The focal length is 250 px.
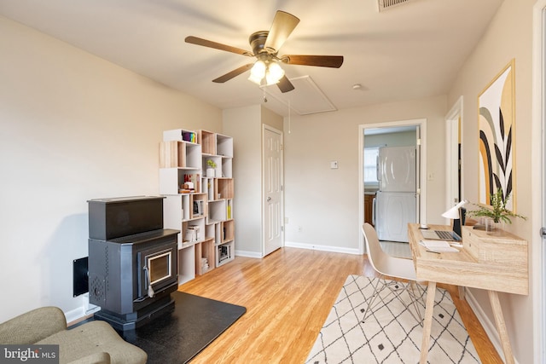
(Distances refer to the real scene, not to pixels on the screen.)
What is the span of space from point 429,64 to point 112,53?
10.5 ft

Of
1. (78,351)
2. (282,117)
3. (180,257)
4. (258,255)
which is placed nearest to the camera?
(78,351)

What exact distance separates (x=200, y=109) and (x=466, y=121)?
337 centimetres

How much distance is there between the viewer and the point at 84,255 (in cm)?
236

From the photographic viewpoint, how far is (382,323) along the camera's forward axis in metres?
2.16

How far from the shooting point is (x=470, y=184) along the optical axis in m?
2.44

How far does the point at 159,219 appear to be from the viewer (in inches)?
105

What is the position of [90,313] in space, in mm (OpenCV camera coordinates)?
(-1728, 1246, 2367)

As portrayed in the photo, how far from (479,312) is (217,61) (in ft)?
11.0

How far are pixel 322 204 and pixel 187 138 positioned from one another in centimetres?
254

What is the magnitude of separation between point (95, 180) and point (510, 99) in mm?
3398

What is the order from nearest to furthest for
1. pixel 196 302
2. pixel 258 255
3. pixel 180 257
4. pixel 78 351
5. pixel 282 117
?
pixel 78 351, pixel 196 302, pixel 180 257, pixel 258 255, pixel 282 117

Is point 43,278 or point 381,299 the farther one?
point 381,299

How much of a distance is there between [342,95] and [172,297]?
10.9ft

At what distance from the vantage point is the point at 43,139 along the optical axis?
210cm

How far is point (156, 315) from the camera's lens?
2295 mm

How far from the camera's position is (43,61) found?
210 cm

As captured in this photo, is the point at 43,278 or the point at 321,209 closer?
the point at 43,278

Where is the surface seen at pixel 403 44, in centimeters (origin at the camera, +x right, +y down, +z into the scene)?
(118, -123, 224)

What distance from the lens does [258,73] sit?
80.3 inches

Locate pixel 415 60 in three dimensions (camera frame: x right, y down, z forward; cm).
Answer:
(145, -124, 255)

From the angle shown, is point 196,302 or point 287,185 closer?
point 196,302

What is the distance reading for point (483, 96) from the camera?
2.05 m
